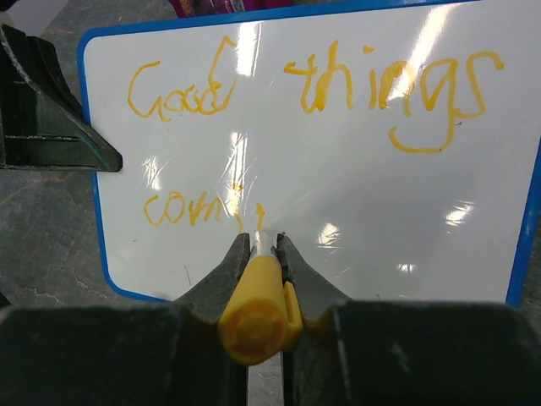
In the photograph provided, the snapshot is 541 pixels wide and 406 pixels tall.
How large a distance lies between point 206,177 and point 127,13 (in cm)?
40.7

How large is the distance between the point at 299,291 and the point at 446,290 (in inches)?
5.40

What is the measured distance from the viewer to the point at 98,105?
0.819 feet

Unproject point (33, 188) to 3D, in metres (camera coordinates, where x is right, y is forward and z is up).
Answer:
(-0.294, 0.408, 0.019)

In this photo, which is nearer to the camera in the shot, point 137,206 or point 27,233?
point 137,206

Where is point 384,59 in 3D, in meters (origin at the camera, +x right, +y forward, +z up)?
(0.059, 0.168, 0.074)

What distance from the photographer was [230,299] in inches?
2.89

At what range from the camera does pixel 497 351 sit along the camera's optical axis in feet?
0.104

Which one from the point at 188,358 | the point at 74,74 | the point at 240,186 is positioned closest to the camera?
the point at 188,358

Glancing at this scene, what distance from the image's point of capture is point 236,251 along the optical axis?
123mm

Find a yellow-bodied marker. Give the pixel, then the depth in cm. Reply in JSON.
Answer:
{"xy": [258, 309], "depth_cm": 6.9}

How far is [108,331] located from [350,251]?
0.595 ft

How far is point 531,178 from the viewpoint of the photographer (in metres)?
0.157

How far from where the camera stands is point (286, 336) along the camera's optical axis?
6.8 centimetres

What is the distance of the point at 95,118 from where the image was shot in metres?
0.254

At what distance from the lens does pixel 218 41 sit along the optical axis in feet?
0.658

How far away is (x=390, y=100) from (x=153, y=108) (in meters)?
0.157
